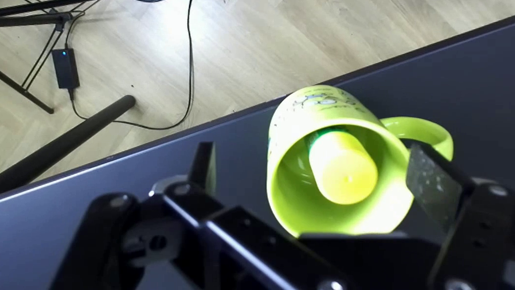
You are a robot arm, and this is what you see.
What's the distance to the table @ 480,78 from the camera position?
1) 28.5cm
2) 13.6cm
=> 1) 28.5cm
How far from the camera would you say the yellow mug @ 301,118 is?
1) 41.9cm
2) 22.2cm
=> 2) 22.2cm
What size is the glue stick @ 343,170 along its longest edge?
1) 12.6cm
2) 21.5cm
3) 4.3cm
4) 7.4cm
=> 3) 4.3cm
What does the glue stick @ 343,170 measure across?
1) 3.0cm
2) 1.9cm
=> 1) 3.0cm
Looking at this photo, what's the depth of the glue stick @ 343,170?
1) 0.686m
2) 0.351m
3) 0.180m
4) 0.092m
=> 3) 0.180m
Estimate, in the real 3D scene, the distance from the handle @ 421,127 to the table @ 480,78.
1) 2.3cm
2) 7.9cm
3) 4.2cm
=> 2) 7.9cm
